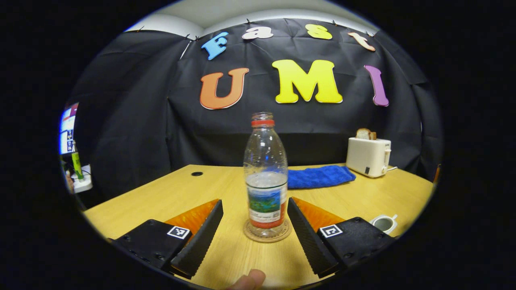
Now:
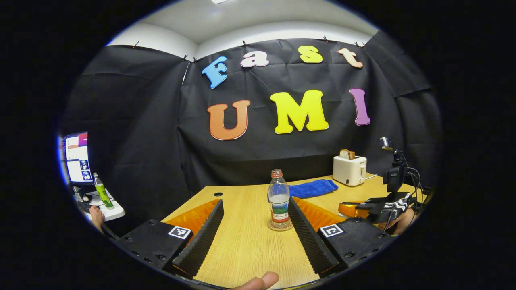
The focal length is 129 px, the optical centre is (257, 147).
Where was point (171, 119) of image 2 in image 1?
[163, 91]
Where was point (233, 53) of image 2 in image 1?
[236, 30]
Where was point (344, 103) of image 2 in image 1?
[360, 78]
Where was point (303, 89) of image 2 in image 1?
[311, 58]
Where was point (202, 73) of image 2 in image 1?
[202, 48]
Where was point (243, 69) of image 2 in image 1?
[245, 41]
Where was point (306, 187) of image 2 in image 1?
[313, 173]
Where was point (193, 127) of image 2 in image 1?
[183, 97]
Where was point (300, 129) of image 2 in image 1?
[307, 99]
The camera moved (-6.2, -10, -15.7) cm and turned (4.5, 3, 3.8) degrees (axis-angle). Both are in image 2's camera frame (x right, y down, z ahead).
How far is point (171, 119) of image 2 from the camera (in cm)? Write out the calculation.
Match in image 1: (163, 91)
Lens distortion: too large to triangulate
Depth by eye ≈ 75.9 cm
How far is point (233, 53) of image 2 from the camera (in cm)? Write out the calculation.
Match in image 1: (236, 30)
Lens distortion: too large to triangulate
Depth by eye ≈ 81.0 cm
